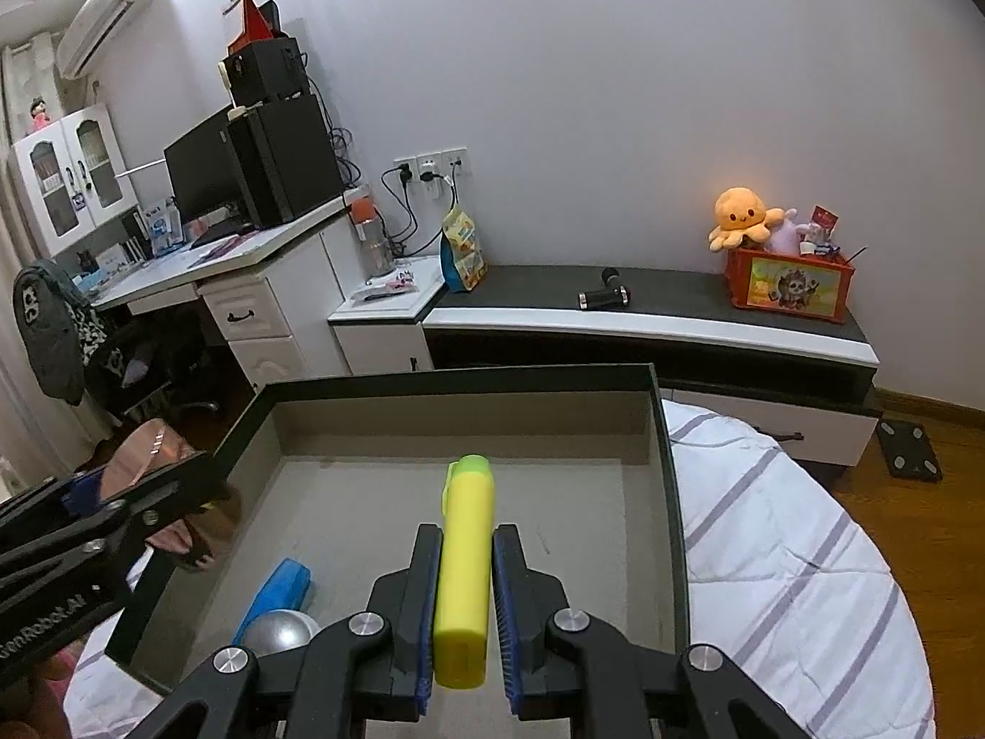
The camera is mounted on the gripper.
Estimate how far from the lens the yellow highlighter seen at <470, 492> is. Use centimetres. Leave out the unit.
12.3
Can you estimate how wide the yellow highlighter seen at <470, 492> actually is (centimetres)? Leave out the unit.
1.1
